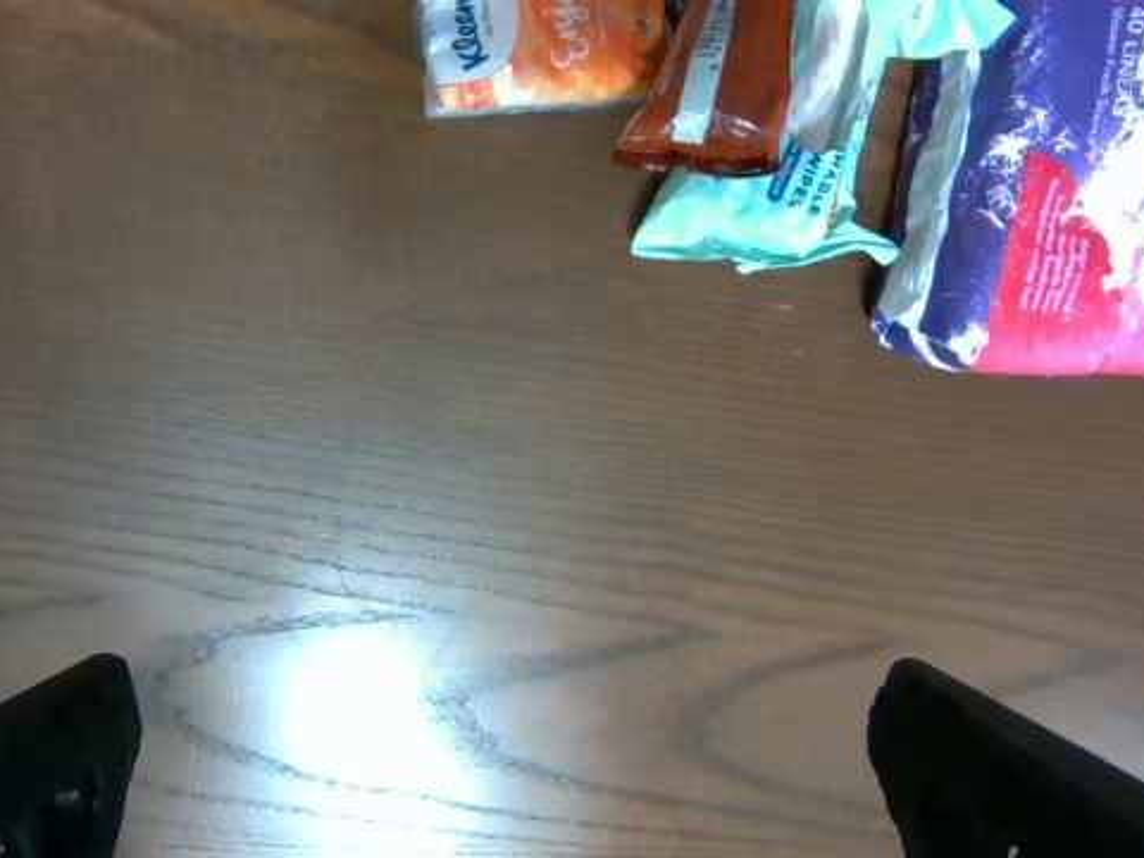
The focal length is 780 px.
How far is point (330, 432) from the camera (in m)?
0.268
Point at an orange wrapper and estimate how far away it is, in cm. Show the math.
Location: (523, 56)
Endpoints: (425, 57), (661, 57)
Apparent size = 661 − 425 = 236 px
Actual size ≈ 7.0 cm
Depth = focal length × actual size / apparent size = 780 × 7.0 / 236 = 23.1 cm
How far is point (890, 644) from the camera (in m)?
0.317
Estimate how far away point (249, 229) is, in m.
0.251
